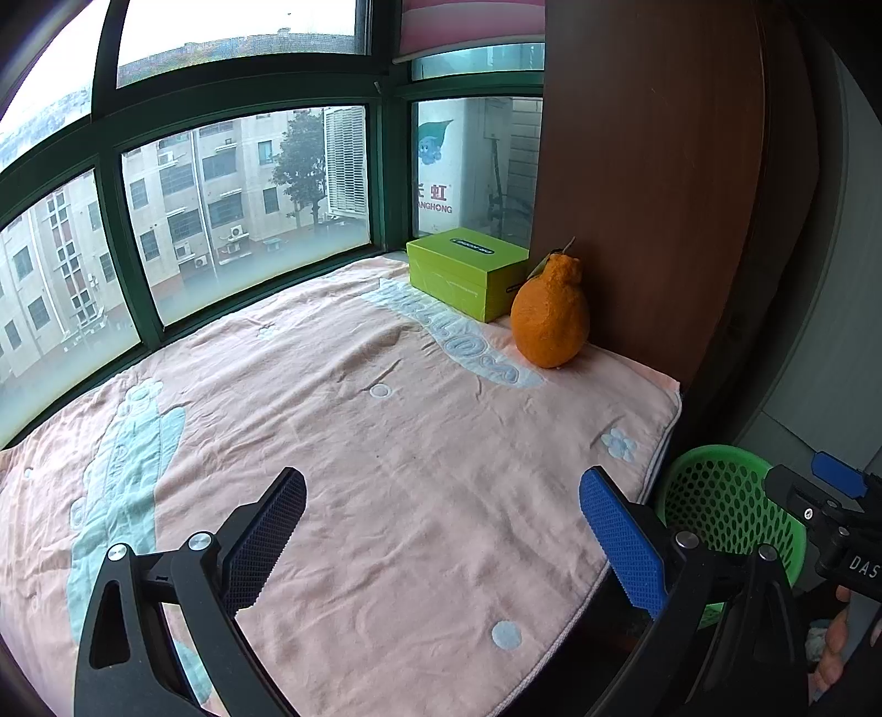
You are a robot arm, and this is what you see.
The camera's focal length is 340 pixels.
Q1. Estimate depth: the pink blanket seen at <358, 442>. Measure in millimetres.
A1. 348 mm

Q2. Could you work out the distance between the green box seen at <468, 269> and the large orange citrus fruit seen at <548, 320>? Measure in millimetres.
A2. 171 mm

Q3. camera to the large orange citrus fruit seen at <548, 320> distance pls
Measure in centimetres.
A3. 39.3 cm

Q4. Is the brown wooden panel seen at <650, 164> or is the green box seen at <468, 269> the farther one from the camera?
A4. The green box

